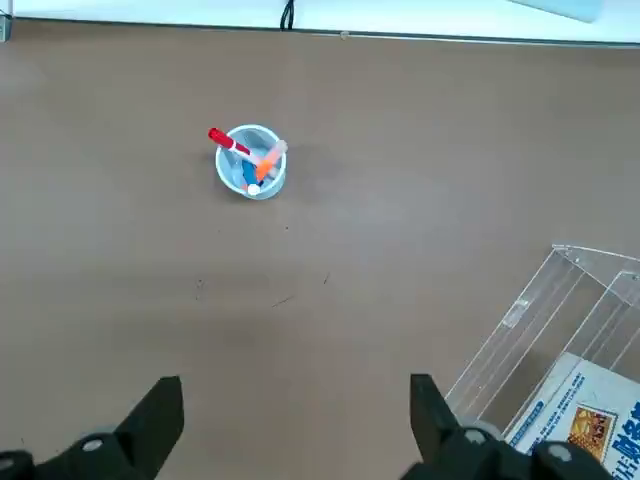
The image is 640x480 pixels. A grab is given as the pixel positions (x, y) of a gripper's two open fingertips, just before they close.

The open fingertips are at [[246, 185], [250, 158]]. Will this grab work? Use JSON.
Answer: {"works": false, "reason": "too_narrow"}

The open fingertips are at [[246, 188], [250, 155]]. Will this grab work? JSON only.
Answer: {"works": false, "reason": "too_narrow"}

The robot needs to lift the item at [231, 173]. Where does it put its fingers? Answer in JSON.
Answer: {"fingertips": [[244, 204], [252, 140]]}

